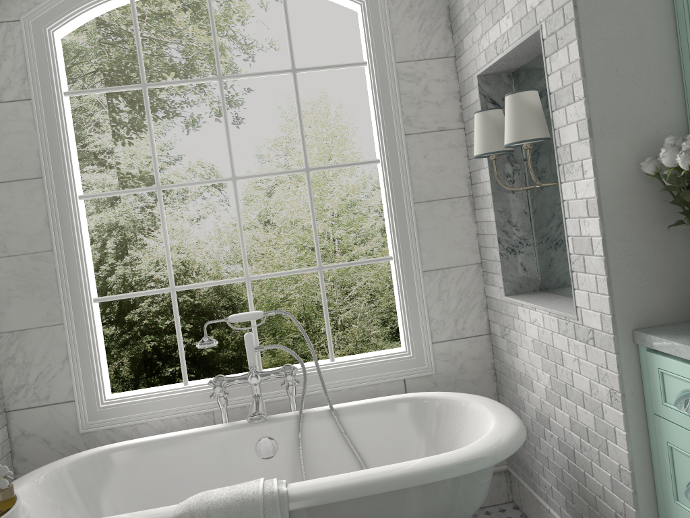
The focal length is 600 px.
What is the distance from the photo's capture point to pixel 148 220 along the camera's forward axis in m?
7.94

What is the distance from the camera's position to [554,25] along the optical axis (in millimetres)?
2126

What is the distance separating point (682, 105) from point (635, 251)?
1.74 ft

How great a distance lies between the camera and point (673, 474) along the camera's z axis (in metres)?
1.92

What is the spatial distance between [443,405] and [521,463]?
24.3 inches

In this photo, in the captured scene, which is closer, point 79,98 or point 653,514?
point 653,514

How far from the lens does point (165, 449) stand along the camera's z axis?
2.73 m

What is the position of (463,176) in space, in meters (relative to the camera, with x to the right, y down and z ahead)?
(0.63, -0.31, 3.20)

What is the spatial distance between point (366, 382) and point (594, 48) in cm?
194

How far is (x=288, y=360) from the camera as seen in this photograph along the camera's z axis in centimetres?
817

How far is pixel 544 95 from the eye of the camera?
2.65 m

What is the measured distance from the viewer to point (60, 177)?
294 cm

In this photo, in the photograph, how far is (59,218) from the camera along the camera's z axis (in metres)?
2.95

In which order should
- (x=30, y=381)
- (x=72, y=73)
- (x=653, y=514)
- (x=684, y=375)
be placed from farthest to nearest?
1. (x=72, y=73)
2. (x=30, y=381)
3. (x=653, y=514)
4. (x=684, y=375)

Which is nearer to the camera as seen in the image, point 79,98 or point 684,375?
point 684,375

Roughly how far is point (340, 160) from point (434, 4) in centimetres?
510

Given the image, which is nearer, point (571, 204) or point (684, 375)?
point (684, 375)

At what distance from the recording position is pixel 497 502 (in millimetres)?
3235

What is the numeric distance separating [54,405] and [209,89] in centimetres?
580

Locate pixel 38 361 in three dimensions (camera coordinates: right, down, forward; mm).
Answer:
(-1508, 630, 2939)

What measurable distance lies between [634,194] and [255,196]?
6477 mm

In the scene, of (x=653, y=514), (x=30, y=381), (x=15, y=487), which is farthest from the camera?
(x=30, y=381)

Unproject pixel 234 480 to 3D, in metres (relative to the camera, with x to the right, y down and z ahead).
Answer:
(-0.51, 1.13, 2.74)
